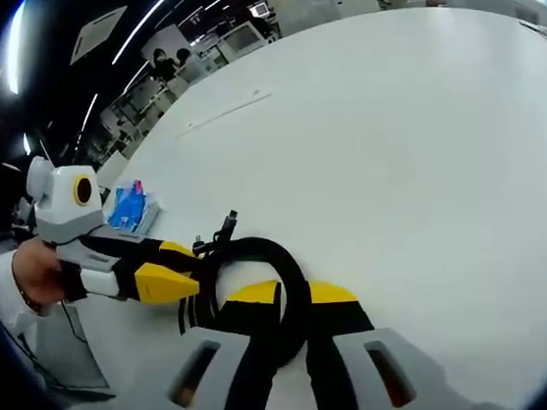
In terms of distance to the camera, which is greater: pixel 243,57 or pixel 237,259? -> pixel 243,57
Judge whether pixel 201,179 lies more than 17 centimetres away from the camera. Reply YES or NO. -> YES
Of pixel 146,337 and pixel 109,219, which is a longer way from the camera? -> pixel 109,219
Tell me how far into the scene pixel 296,153 sits, measured from the camera. Round it. Write numbers in words. -> twenty centimetres
Looking at this photo, what's the depth of pixel 405,102? Round it. Write numbers in words. -> sixteen centimetres
From pixel 146,337, how far is pixel 243,57? Round it. Write numbers in words. -> one hundred five centimetres
